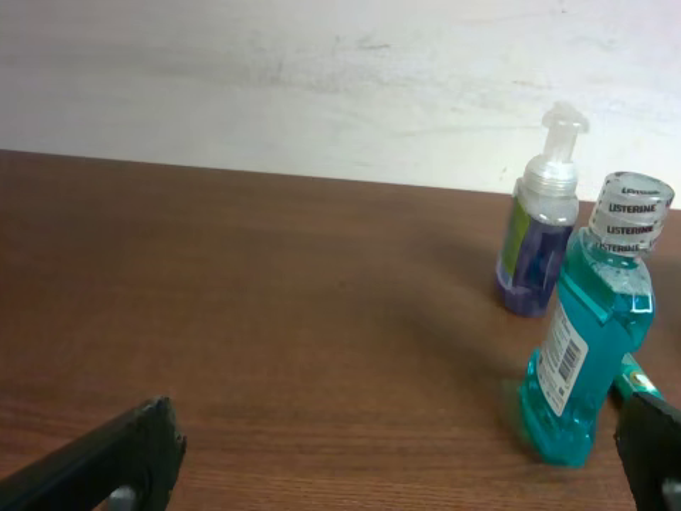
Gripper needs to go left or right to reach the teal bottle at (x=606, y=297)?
I'd say right.

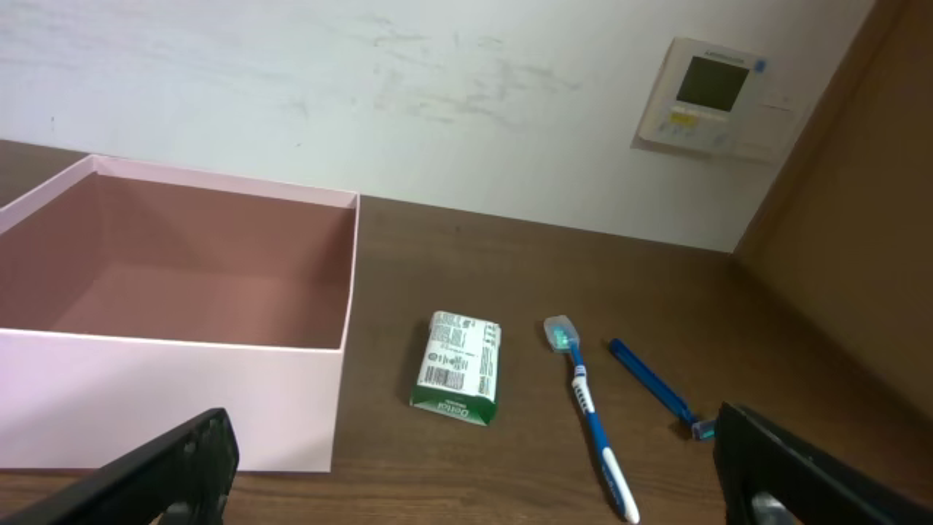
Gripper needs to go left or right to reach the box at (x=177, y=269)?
I'd say left.

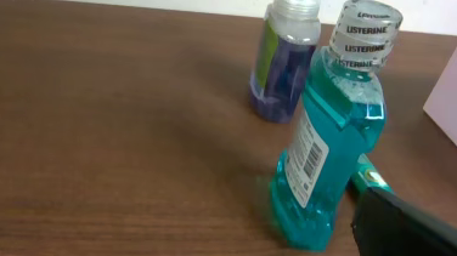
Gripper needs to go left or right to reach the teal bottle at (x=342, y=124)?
I'd say right.

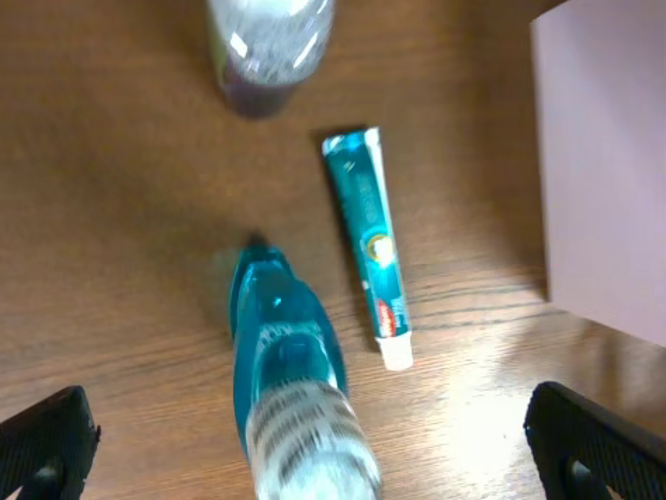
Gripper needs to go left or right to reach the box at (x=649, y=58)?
I'd say right.

